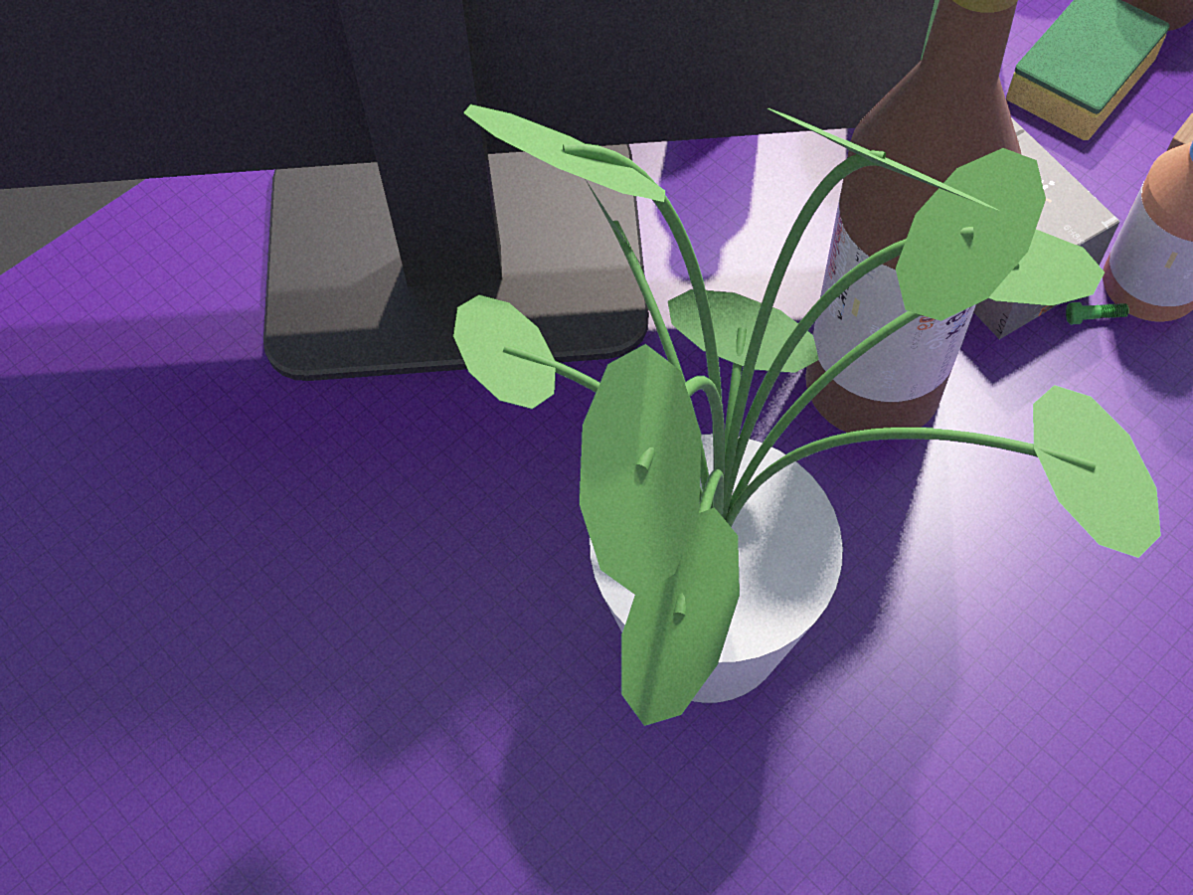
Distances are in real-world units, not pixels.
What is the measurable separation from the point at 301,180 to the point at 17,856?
0.413 meters

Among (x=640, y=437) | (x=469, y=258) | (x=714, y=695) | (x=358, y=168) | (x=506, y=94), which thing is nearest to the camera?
(x=640, y=437)

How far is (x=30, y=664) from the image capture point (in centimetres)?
71.1

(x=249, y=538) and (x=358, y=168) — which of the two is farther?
(x=358, y=168)

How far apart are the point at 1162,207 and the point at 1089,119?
0.451 ft

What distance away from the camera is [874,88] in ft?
2.396

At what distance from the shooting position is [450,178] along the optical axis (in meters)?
0.729

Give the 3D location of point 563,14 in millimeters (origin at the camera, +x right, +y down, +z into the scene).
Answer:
(-16, -208, 672)

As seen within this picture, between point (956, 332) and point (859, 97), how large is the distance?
14.2 centimetres

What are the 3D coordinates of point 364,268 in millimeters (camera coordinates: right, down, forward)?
(-135, -105, 816)

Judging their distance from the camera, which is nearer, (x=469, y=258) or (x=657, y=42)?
(x=657, y=42)

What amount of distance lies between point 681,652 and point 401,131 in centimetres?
37.0

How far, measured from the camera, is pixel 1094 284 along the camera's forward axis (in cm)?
52.0

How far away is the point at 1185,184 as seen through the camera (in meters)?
0.717

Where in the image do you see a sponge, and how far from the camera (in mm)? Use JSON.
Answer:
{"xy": [1087, 64], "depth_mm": 851}

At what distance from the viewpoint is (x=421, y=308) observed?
80.0 centimetres

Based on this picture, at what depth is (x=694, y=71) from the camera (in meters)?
0.711

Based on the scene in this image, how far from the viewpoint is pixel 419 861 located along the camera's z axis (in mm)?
657

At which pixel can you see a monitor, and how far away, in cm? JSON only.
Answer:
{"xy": [431, 157], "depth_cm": 71.4}
